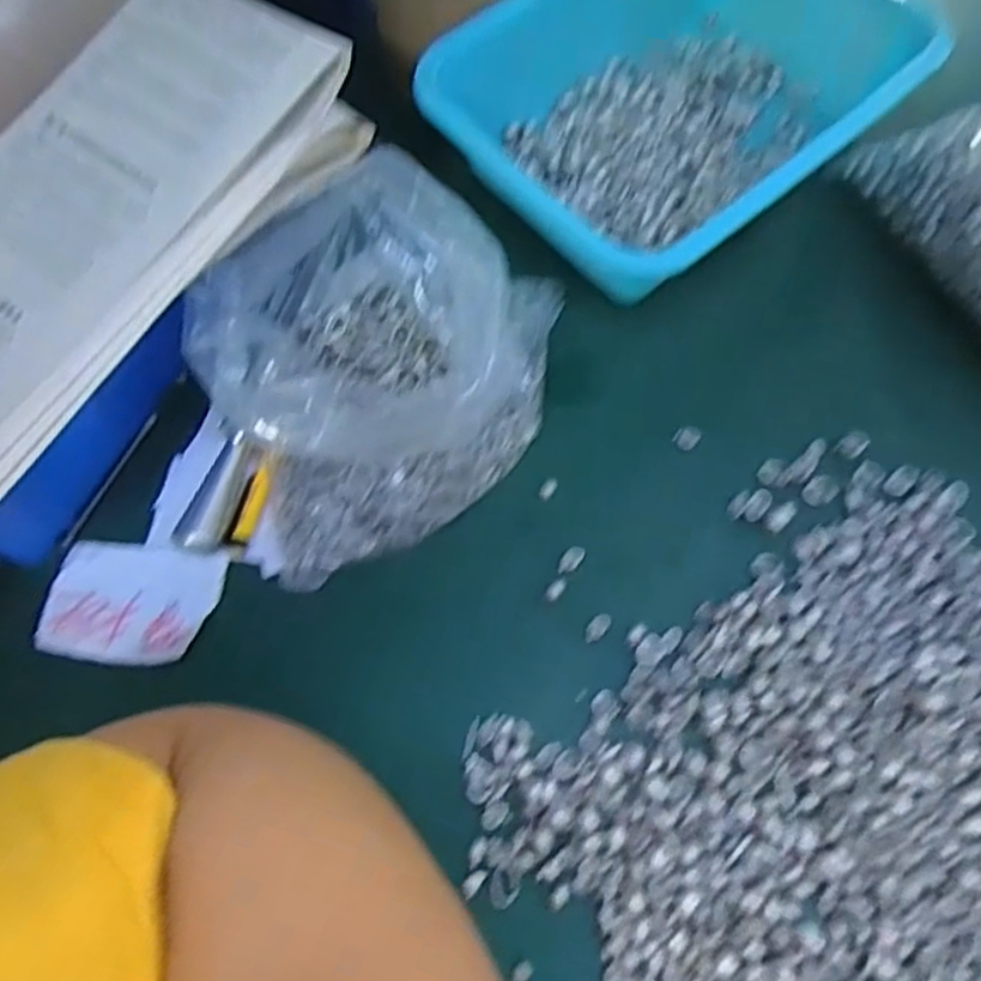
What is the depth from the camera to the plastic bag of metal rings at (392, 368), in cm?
38.6
